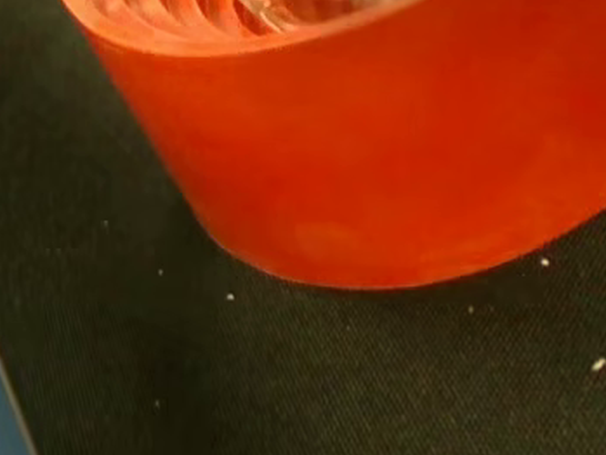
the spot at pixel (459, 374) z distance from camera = 15.1 centimetres.
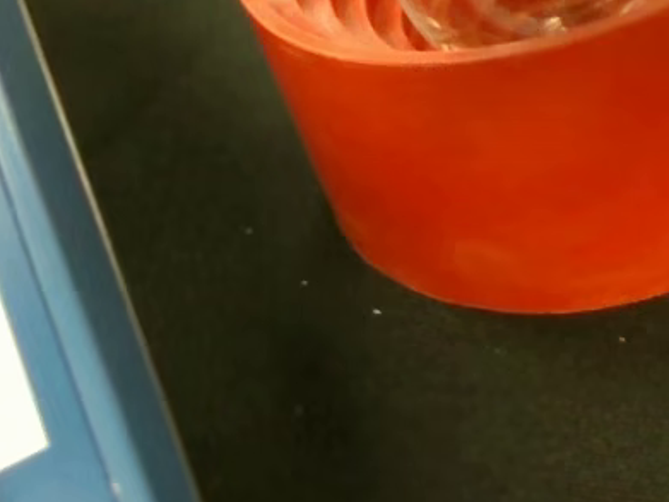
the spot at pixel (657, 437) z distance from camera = 14.0 centimetres.
